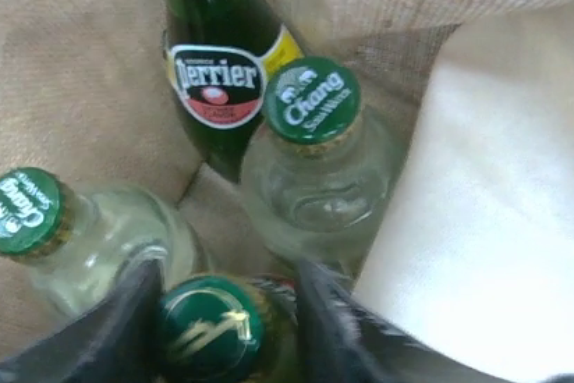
Starting at the green cap near [312, 96] and applying the offset to the Perrier bottle near [225, 43] twice, on which side of the Perrier bottle near [225, 43] do you land, right or left?
Options: right | left
left

To stop the Perrier bottle near [225, 43] from being pushed sideways into the green cap near [312, 96], which side of the Perrier bottle near [225, 43] should a stopper go on, right or left, as the camera sees it?
Options: left | right
right

